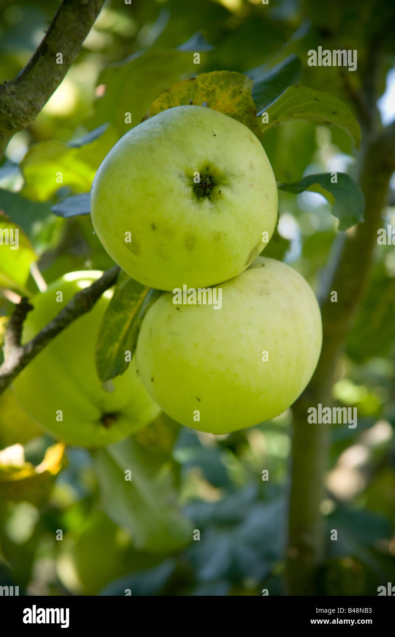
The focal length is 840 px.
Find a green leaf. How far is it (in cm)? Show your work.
Location: (213, 96)
Edge pixels: (163, 92), (252, 100)
Span in pixels = √((252 - 163)² + (100 - 92)²) = 89 px
Physical span ≈ 4.0 cm
Distance = focal length · physical span / span in pixels = 840 · 4.0 / 89 = 37.8 cm
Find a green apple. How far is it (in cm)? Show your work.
Location: (185, 199)
Edge pixels: (105, 247), (264, 150)
Span in pixels = √((264 - 105)² + (247 - 150)²) = 186 px
Physical span ≈ 7.8 cm
Distance = focal length · physical span / span in pixels = 840 · 7.8 / 186 = 35.2 cm
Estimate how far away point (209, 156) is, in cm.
35.0
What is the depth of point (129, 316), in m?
0.41
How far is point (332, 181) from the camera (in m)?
0.40
